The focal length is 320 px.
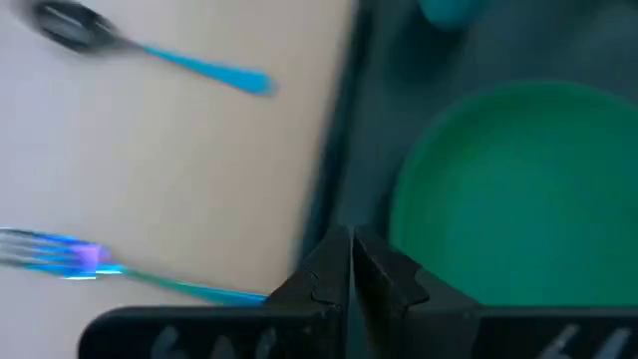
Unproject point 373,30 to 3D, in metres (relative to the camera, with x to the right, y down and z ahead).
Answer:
(0.048, -0.142, 0.300)

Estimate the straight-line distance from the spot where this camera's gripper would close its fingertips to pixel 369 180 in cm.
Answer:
15.3

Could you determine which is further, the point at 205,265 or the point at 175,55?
the point at 175,55

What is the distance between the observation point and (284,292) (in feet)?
0.204

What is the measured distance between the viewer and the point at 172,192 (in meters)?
0.249

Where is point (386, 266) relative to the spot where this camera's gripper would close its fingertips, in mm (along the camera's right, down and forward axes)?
(5, 0, -36)

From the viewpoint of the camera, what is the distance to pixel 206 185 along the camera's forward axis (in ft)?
0.826

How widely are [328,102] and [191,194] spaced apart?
0.445 ft

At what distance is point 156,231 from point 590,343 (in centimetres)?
25.6

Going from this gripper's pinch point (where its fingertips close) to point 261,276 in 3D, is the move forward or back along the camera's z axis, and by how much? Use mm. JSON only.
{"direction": "forward", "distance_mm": 126}

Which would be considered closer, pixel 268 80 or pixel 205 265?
pixel 205 265

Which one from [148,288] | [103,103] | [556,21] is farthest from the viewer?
[556,21]

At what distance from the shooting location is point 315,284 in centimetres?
6.5

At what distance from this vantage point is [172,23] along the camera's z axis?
0.291 m

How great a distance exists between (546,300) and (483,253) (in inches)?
2.11

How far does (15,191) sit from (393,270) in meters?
0.300

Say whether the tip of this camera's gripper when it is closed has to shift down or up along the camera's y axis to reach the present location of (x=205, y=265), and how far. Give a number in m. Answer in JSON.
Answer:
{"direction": "down", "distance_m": 0.042}

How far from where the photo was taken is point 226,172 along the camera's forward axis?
256 mm

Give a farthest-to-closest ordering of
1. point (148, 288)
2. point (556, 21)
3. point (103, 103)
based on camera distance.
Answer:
point (556, 21) > point (103, 103) > point (148, 288)

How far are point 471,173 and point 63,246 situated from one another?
30.5cm

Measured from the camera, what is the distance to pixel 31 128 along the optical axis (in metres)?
0.255

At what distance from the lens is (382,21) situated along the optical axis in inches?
11.99

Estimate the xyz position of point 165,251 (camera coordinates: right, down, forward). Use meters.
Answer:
(-0.115, 0.051, 0.236)

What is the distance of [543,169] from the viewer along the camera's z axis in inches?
10.02

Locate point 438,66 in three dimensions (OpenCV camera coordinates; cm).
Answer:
(10.7, -10.7, 29.5)

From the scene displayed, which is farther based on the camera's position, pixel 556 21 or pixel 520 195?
pixel 556 21

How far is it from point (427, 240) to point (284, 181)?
116 mm
